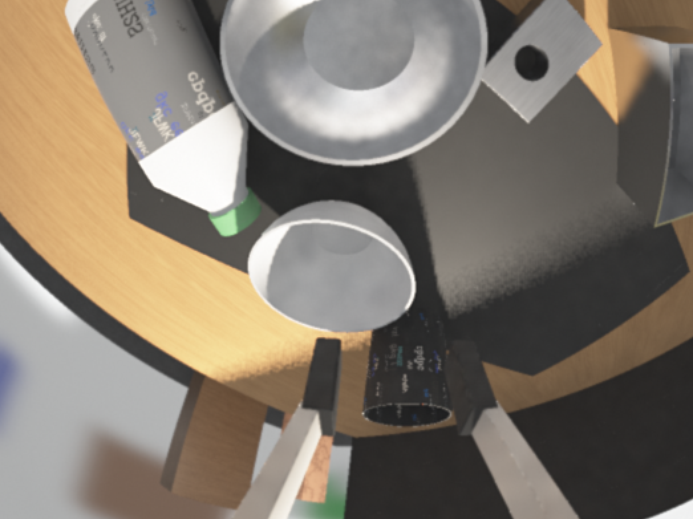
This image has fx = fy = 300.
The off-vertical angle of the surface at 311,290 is 27 deg.
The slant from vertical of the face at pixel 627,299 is 90 deg.
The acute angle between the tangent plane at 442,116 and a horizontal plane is 83 deg.
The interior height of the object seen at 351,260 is 5.1 centimetres.
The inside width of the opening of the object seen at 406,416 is 7.3 centimetres.
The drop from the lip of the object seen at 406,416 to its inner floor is 8.5 centimetres.
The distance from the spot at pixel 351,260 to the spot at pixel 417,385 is 10.7 centimetres.
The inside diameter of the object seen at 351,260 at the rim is 9.5 centimetres.
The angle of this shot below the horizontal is 44 deg.
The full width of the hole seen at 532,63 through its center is 1.9 centimetres.
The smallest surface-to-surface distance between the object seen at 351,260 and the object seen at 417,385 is 4.8 centimetres.
